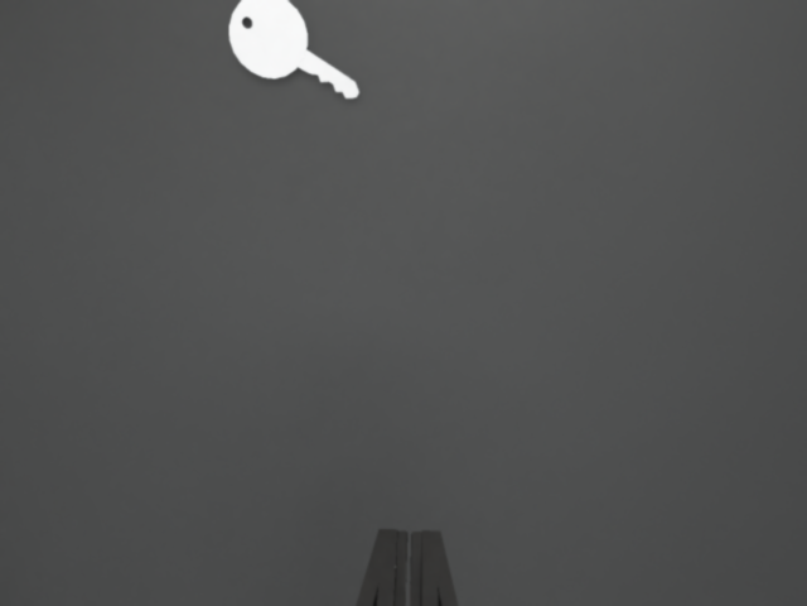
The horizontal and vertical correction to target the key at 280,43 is 1.9 inches to the left and 3.4 inches up.
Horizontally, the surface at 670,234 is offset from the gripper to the right.
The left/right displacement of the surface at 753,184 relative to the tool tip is 5.0 inches to the right.
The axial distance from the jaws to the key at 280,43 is 5.4 inches.
